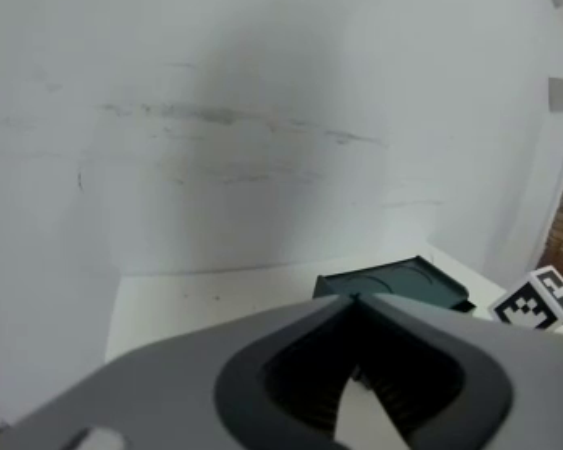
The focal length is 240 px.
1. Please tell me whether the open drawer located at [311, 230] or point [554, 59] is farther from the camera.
not in this picture
